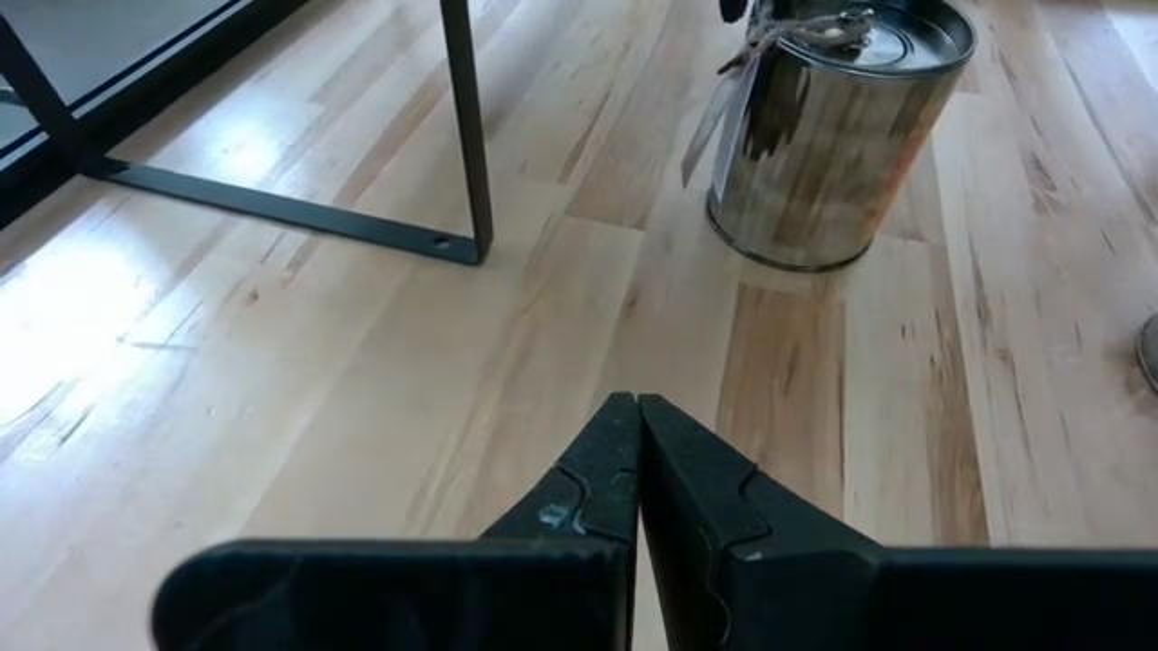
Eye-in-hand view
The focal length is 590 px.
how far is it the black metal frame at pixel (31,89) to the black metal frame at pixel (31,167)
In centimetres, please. 3.5 centimeters
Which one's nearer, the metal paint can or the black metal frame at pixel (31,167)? the metal paint can
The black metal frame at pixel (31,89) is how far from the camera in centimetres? 25.5 centimeters
